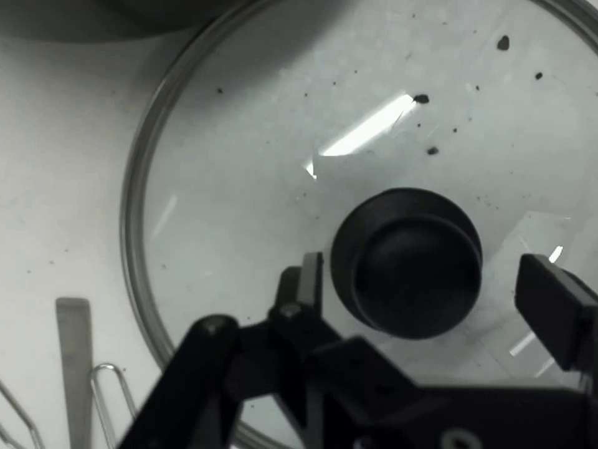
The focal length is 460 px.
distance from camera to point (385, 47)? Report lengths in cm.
19.9 cm
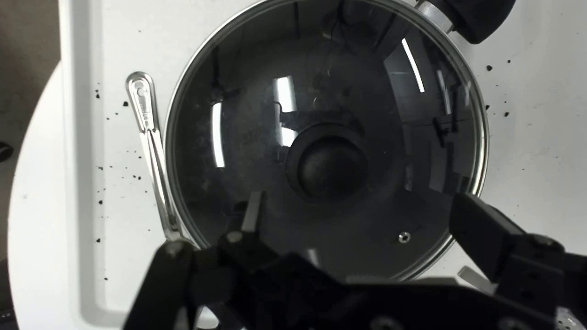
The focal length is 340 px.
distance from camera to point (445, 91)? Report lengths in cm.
28.2 cm
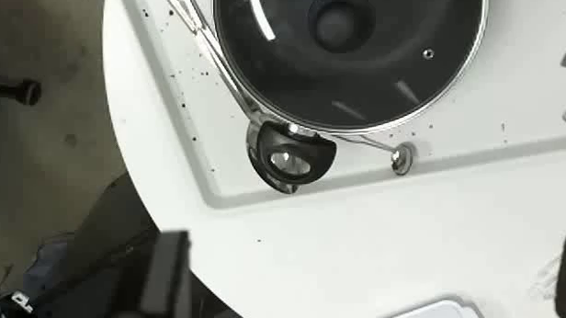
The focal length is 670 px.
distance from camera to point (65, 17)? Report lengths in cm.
158.8 cm
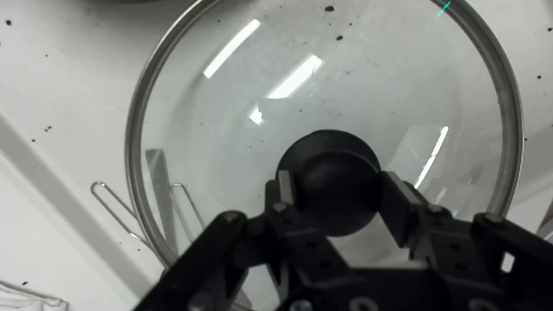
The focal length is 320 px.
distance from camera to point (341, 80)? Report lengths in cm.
26.9 cm
